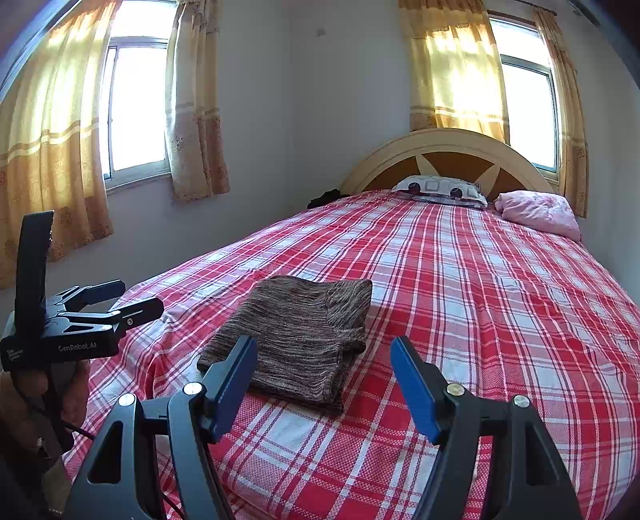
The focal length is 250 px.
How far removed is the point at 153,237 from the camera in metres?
1.151

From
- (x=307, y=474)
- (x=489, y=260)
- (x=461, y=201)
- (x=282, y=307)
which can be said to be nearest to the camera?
(x=307, y=474)

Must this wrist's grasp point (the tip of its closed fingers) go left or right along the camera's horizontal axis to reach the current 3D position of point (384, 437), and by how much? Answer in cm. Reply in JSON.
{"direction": "right", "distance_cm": 6.5}

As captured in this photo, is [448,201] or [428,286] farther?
[448,201]

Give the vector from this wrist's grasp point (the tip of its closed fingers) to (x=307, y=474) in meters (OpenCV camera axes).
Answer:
(-0.016, 0.158, 0.051)

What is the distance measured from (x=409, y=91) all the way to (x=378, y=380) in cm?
204.0

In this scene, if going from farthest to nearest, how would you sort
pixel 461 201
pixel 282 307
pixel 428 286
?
1. pixel 461 201
2. pixel 428 286
3. pixel 282 307

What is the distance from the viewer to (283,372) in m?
0.284

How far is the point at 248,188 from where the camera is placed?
1.718 metres

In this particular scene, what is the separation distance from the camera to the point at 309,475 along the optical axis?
0.591 feet

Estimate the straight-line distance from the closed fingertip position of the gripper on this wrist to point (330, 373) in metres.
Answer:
0.164

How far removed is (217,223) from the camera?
1.550m

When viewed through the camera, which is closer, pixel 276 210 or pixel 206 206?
pixel 206 206

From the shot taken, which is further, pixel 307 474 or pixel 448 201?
pixel 448 201

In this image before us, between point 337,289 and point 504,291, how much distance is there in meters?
0.394

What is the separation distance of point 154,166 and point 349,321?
146.3 cm

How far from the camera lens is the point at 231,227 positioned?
1.669 metres

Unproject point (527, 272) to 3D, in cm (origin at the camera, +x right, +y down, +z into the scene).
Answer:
(58.8, -0.7, 52.4)

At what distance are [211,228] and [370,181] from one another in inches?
50.34

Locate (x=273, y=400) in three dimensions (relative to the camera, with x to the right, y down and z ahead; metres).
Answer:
(-0.060, 0.151, 0.266)

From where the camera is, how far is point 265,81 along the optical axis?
1541 mm

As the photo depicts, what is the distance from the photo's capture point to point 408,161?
1.661m

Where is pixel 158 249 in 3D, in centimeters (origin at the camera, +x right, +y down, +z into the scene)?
(-95.7, -14.7, 119.9)

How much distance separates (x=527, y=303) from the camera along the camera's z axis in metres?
0.398

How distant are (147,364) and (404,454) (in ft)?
1.262

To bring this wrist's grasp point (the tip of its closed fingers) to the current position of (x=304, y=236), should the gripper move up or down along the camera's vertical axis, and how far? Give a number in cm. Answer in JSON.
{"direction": "up", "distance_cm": 16.8}

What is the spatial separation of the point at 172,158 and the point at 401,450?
156.1 centimetres
